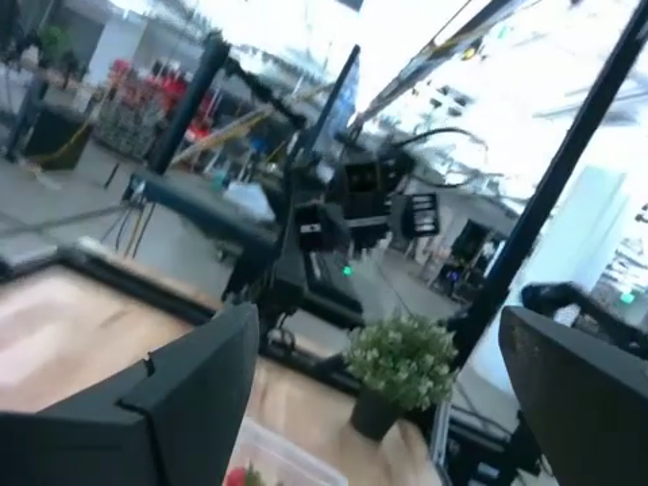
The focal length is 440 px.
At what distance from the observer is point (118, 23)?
374.2 cm

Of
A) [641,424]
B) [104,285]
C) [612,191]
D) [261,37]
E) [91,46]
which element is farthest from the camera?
[261,37]

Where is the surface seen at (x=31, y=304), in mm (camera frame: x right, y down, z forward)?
(-436, 92, 664)

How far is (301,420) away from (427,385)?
0.680 feet

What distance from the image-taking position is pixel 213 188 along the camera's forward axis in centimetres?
127.7

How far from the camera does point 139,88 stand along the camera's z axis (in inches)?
150.79

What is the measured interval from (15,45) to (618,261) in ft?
16.148

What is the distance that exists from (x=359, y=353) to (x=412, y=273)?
3.646m

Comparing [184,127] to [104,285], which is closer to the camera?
[104,285]

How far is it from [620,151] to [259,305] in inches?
158.82

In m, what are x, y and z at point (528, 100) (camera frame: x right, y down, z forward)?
(2.044, -1.424, 4.278)

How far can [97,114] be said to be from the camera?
3762 millimetres

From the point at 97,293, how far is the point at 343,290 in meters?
0.602

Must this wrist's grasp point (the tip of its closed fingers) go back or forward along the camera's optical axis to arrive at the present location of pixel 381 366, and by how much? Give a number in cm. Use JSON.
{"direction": "forward", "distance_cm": 55.9}

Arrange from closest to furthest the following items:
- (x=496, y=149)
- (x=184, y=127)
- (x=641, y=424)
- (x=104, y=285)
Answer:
(x=641, y=424), (x=104, y=285), (x=184, y=127), (x=496, y=149)

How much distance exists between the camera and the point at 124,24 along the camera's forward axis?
3.755m

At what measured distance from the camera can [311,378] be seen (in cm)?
84.5

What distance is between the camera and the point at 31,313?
64.4cm

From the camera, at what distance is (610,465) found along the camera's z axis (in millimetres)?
67

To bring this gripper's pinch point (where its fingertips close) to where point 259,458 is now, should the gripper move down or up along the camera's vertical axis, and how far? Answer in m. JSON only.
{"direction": "down", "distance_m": 0.238}

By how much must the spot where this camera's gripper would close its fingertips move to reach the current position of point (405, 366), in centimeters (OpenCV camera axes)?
(11.1, 16.9, 55.4)

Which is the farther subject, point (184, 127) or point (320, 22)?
point (320, 22)

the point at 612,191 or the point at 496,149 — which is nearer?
the point at 612,191

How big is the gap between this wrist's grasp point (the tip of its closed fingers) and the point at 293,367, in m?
0.777

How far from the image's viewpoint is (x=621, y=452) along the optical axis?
0.065m

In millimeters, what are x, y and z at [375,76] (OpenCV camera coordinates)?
(493, -1578, 4128)

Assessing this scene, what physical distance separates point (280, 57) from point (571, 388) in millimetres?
4404
